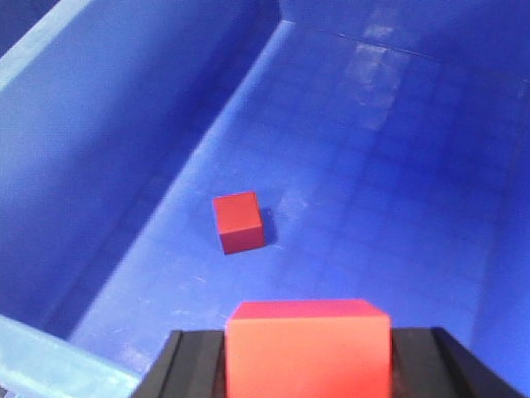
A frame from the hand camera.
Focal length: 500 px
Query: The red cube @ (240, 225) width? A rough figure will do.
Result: about 3 cm
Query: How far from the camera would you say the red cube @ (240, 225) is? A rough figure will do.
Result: about 40 cm
